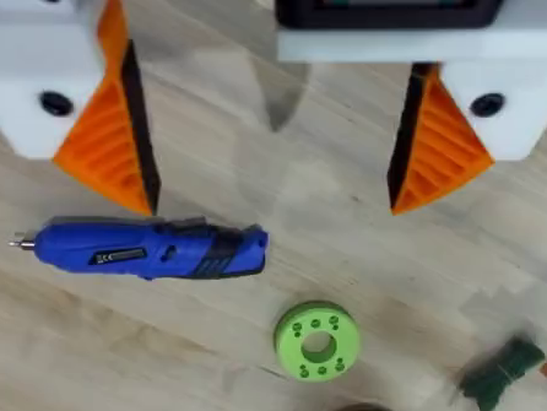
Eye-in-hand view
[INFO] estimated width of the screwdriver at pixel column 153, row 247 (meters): 0.050
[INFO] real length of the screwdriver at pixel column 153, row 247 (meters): 0.227
